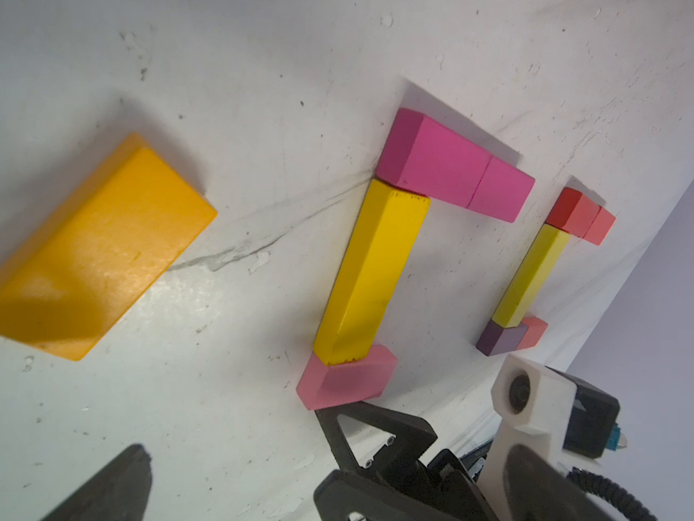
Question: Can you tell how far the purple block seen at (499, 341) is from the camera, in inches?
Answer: About 12.4 in.

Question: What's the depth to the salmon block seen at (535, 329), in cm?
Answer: About 36.1 cm.

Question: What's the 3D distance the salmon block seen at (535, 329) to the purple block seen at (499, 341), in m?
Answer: About 0.073 m.

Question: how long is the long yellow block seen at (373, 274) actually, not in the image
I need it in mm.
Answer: About 90 mm.

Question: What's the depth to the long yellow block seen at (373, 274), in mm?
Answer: About 170 mm.

